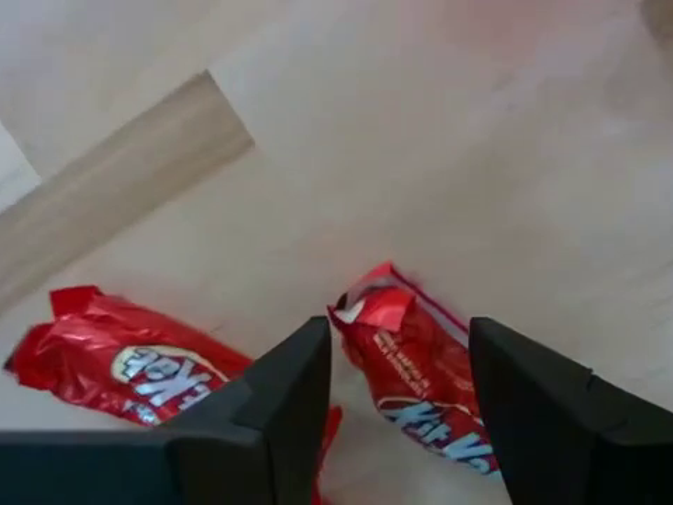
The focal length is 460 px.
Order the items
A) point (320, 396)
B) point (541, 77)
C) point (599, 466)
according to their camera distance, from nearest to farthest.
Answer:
point (599, 466) → point (320, 396) → point (541, 77)

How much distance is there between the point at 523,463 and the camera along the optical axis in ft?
0.250

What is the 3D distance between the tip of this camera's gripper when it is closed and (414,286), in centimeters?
1.6

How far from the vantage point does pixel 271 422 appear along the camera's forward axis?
60 millimetres

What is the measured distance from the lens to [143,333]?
4.47 inches

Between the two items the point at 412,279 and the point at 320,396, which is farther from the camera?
the point at 412,279

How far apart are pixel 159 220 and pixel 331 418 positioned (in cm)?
7.0

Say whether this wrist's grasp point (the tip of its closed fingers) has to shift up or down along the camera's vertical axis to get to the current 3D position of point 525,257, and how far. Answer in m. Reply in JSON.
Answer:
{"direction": "up", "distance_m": 0.019}

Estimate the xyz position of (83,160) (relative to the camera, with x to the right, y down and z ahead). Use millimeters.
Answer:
(-66, -24, 121)

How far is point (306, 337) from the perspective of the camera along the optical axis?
0.093 meters

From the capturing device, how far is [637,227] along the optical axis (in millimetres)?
113

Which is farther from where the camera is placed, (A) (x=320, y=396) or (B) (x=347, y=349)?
(B) (x=347, y=349)

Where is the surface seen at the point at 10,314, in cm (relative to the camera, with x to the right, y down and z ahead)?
(-9.0, 1.7, 13.0)

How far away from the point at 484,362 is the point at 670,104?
8.1 centimetres

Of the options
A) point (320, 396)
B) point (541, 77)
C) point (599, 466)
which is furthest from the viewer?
point (541, 77)

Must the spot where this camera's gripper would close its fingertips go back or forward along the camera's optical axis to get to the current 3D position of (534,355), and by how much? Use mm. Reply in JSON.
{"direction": "back", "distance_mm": 27}

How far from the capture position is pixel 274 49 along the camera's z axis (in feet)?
0.372

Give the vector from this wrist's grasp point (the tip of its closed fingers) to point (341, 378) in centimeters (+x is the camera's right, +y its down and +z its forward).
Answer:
(-1.4, 1.4, 1.6)

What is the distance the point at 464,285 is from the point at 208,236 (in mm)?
69

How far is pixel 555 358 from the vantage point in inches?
3.14

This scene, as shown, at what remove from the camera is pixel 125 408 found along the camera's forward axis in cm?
11.4

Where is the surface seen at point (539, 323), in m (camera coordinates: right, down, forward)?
(0.054, 0.019, 0.118)

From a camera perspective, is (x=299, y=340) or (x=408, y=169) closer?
(x=299, y=340)

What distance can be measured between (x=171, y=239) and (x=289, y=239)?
0.031 metres

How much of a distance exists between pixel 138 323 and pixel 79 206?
3.6cm

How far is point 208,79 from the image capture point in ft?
0.379

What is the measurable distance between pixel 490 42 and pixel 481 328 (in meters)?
0.069
